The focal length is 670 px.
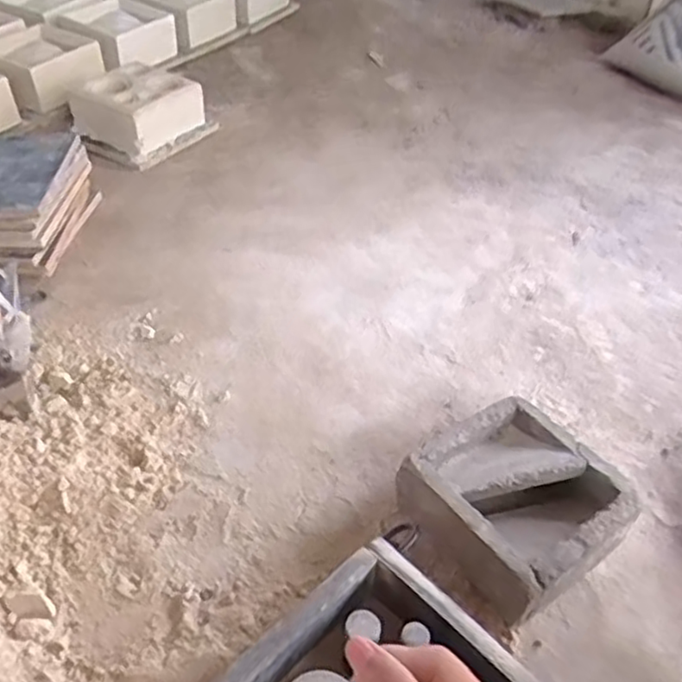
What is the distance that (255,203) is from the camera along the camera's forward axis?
1259mm

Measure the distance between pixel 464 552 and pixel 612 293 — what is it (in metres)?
0.61

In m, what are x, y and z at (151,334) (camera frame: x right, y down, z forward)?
(-0.284, -0.010, 1.008)

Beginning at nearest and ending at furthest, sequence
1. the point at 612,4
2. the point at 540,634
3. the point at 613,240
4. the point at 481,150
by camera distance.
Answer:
the point at 540,634 → the point at 613,240 → the point at 481,150 → the point at 612,4

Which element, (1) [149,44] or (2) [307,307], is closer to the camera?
(2) [307,307]

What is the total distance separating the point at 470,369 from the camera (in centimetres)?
100.8

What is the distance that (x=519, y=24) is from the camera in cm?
203.9

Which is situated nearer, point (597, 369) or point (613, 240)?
point (597, 369)

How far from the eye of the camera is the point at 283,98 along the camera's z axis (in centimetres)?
158.2

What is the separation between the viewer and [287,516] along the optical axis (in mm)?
816

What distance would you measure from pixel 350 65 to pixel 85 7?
2.156ft

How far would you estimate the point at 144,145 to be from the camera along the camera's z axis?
1.32 meters

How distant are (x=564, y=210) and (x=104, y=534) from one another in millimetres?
997

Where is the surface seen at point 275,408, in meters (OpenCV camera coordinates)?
(-0.089, 0.093, 0.923)

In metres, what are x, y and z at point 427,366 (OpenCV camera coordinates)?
(0.129, 0.038, 1.000)

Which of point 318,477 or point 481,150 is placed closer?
point 318,477

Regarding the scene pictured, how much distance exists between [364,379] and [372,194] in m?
0.46

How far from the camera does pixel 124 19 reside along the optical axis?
156.9 cm

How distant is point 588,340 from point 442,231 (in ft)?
1.08

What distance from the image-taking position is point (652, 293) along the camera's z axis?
45.69 inches

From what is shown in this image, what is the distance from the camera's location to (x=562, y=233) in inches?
49.39

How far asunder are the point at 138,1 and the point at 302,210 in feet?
2.72

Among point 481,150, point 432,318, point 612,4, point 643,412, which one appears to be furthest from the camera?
point 612,4
